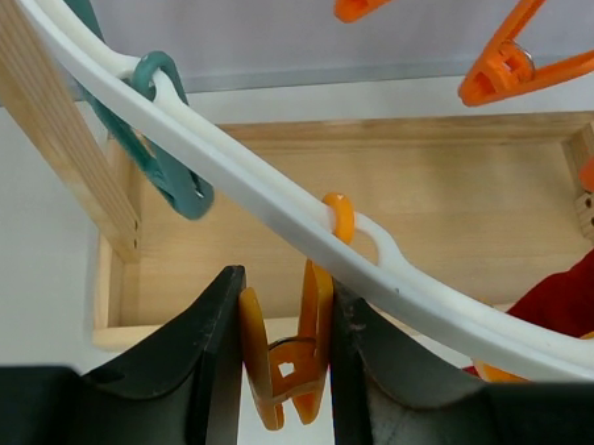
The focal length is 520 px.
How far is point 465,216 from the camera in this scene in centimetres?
59.8

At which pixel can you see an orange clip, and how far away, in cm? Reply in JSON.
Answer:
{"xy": [293, 352], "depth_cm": 13.1}

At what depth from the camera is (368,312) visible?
0.108 metres

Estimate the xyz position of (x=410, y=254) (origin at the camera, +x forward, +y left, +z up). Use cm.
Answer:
(57.5, -12.5, -3.5)

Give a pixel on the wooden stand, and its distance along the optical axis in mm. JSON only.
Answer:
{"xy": [378, 200], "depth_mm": 598}

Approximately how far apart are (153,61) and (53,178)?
1.769 feet

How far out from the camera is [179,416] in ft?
0.223

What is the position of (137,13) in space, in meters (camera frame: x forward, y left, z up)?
(0.558, 0.177, 0.231)

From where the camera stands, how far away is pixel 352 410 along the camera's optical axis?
8.4cm

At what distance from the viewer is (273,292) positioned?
0.551 metres

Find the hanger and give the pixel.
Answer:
[246, 181]

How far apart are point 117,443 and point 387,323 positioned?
0.062m

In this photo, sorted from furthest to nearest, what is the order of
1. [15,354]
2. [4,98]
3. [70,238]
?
[70,238] > [15,354] > [4,98]

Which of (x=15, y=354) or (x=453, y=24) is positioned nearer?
(x=15, y=354)

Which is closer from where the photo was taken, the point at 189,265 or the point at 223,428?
the point at 223,428

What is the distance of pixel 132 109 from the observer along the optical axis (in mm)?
110

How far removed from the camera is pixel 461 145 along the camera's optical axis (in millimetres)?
629

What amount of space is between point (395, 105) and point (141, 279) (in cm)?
37.7

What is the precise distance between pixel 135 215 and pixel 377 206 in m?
0.270

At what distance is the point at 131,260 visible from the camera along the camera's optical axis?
54.1cm
